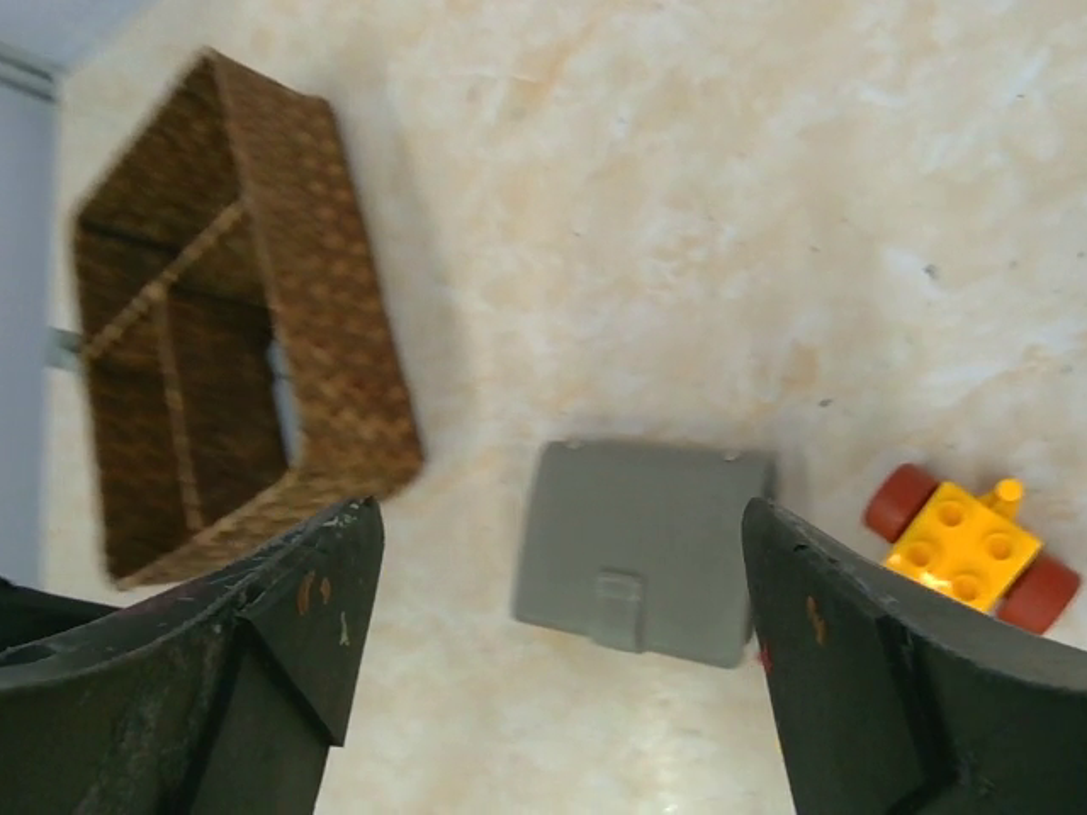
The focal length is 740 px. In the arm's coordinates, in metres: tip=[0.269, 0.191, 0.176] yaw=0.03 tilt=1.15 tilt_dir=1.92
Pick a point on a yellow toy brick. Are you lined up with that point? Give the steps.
Yellow toy brick: at (967, 550)
Where the gripper would land if it went straight down: (802, 527)
Offset right in the image ~ 0.059 m
Offset up in the image ~ -0.009 m
Image right, in the arm's axes = (cos(yaw), sin(yaw)) = (cos(0.03), sin(0.03)) = (1.000, 0.030)
Image up, in the arm's axes = (-sin(yaw), cos(yaw)) = (-0.030, 1.000)
Move = offset right * image right + offset up * image up = 0.059 * (1.000, 0.030) + (-0.009) * (-0.030, 1.000) = (0.059, -0.007) m
Target = tip + move = (0.269, 0.191) + (0.059, -0.007) = (0.328, 0.184) m
Length of the move = sqrt(0.059**2 + (-0.007)**2) = 0.059 m
Lined up (within 0.02 m)? 0.059 >= 0.02, so no
